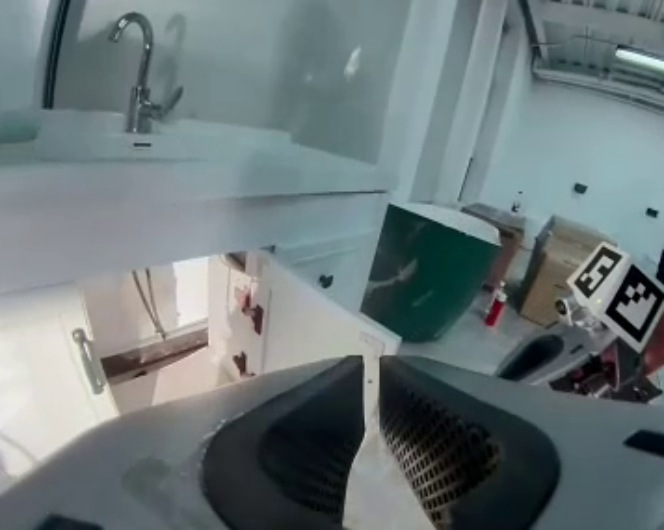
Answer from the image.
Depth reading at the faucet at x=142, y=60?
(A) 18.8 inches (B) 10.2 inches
(A) 18.8 inches

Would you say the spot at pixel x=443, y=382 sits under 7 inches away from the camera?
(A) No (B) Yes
(B) Yes

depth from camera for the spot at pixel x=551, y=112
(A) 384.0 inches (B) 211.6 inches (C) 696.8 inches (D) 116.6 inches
(D) 116.6 inches

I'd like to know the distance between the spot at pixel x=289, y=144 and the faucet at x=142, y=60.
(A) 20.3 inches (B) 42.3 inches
(A) 20.3 inches

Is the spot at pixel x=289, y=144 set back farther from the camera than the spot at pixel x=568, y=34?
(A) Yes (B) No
(B) No

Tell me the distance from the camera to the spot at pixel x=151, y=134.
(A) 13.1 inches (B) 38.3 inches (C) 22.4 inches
(C) 22.4 inches

